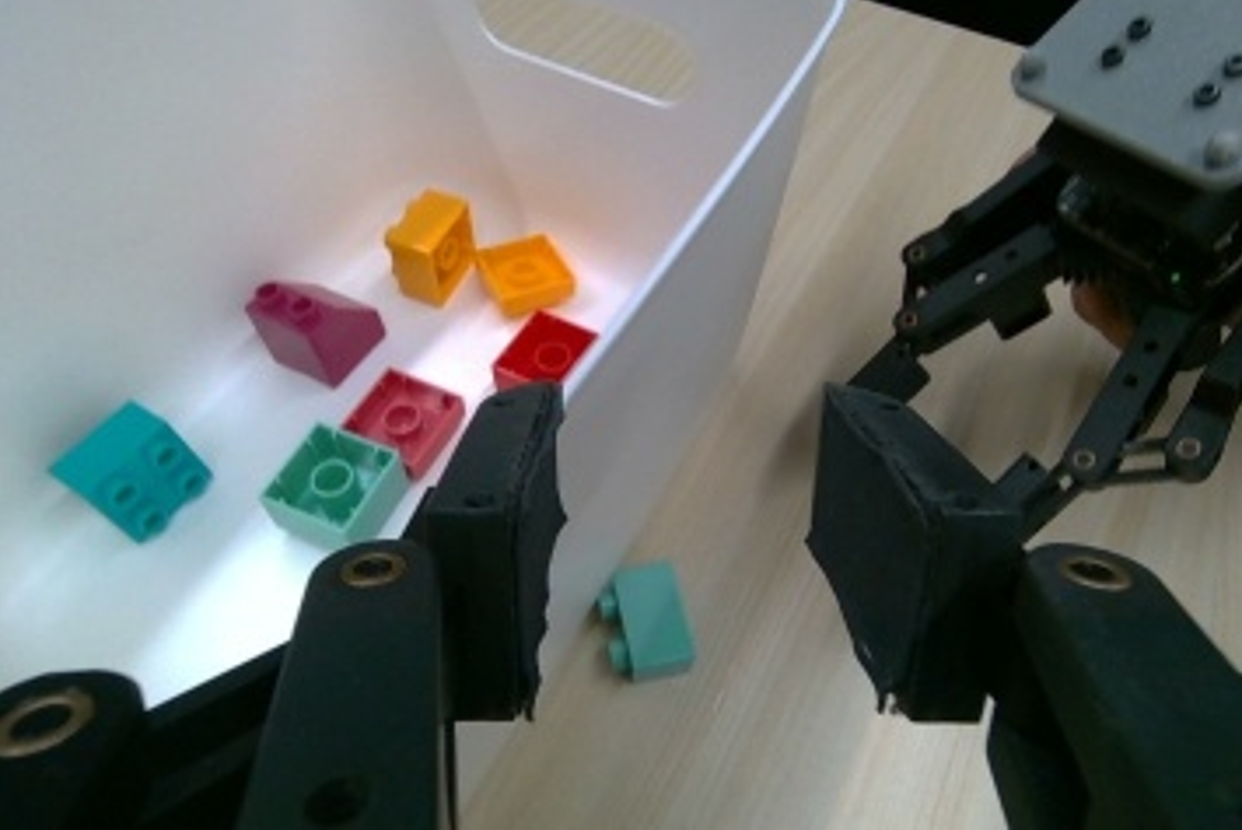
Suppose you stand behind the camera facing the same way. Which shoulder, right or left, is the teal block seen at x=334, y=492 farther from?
Right
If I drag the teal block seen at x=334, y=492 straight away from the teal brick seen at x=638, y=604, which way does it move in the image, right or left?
Left
